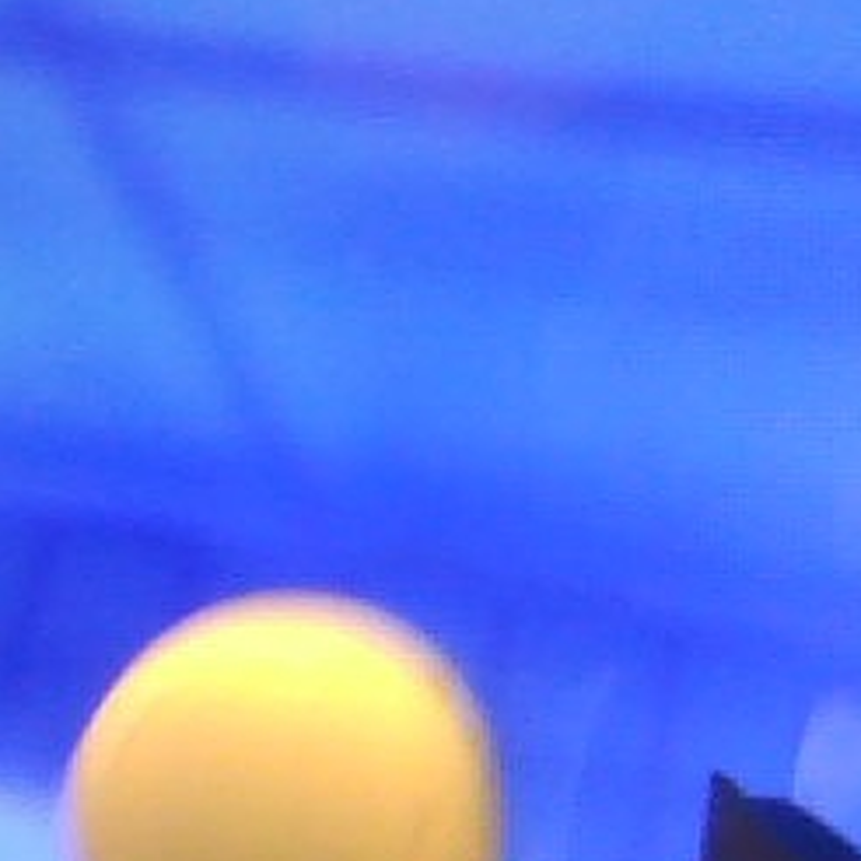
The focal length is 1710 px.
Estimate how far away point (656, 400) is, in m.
0.155
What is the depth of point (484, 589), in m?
0.222
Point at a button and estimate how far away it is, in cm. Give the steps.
Location: (288, 806)
Edges: (68, 812), (502, 812)
Size in the image = 502 - 68 = 434 px
Physical size ≈ 3.6 cm
Depth = focal length * physical size / size in the image = 1710 * 3.6 / 434 = 14.2 cm
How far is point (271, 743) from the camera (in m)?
0.139
